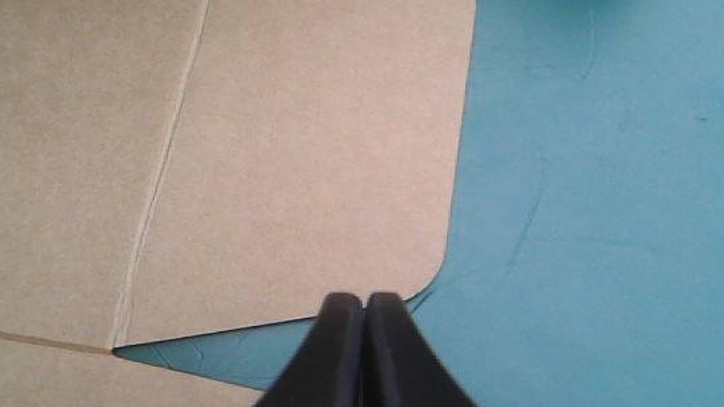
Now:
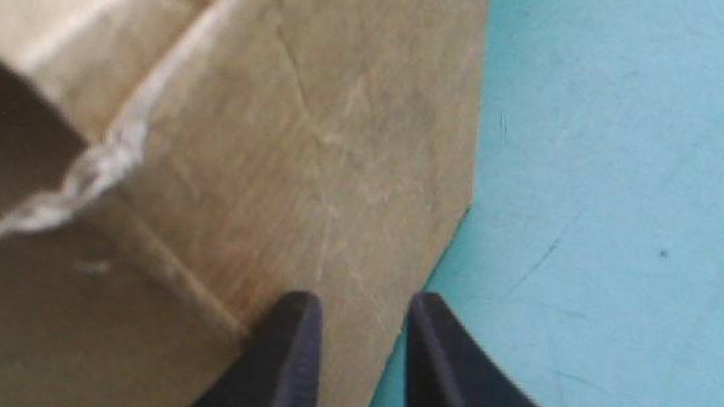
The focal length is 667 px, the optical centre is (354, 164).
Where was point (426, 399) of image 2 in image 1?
on the gripper
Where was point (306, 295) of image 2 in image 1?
on the gripper
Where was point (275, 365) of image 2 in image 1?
on the gripper
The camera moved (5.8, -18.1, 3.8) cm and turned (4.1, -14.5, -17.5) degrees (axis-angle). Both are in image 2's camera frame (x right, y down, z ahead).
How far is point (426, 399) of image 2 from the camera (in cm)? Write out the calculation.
In image 1: it moves with the camera, so can't triangulate
Depth ≈ 9.6 cm
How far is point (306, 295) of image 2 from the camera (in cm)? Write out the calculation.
In image 1: it moves with the camera, so can't triangulate
Depth ≈ 11.5 cm
